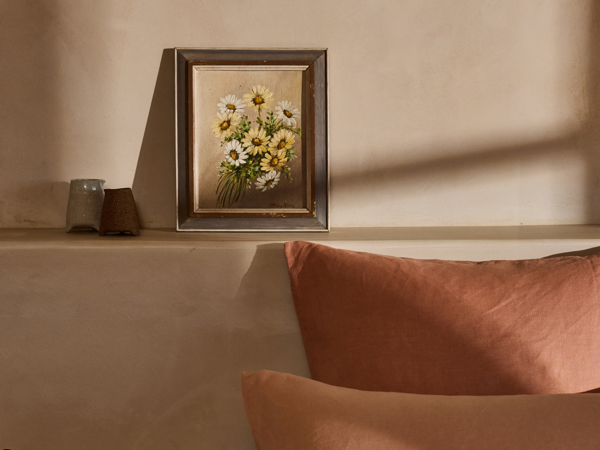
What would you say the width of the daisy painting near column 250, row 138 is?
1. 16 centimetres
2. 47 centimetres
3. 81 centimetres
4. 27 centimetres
4.
